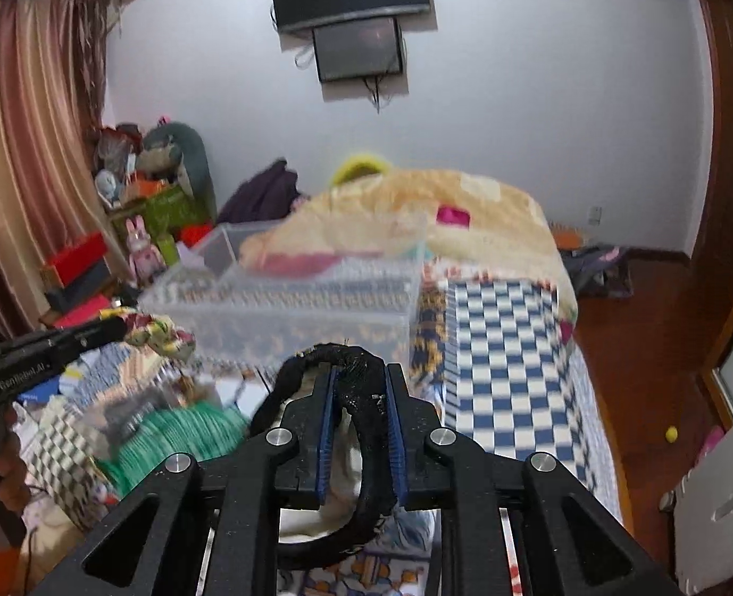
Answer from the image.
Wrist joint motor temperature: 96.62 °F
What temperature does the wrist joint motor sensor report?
The wrist joint motor sensor reports 96.62 °F.
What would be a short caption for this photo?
Gripper working in a cluttered bedroom
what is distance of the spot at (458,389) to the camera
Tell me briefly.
About 0.242m from the camera.
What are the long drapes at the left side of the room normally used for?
Curtains are normally used to cover a window, blocking light and giving privacy.
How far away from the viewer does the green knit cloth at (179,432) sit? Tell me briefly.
Looks like 0.180m.
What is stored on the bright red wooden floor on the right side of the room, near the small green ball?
The floor there is dark reddish-brown rather than bright red, and the small ball-like object on it is yellow, not green.
